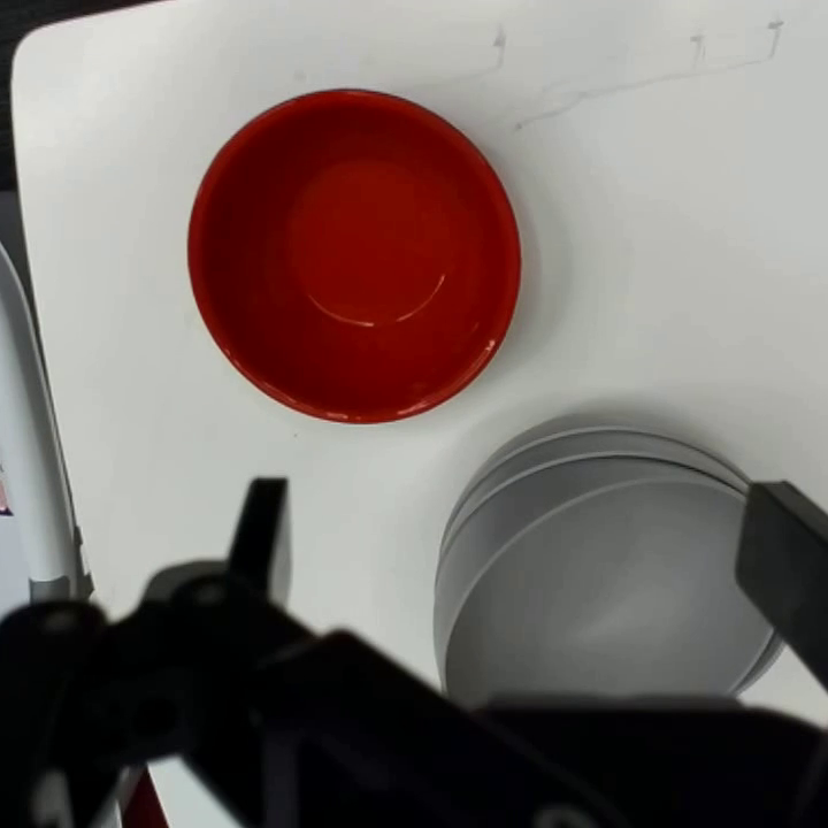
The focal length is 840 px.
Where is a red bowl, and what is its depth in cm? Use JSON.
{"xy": [355, 260], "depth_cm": 45.9}
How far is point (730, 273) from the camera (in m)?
0.426
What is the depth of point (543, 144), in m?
0.420
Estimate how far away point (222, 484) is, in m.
0.533
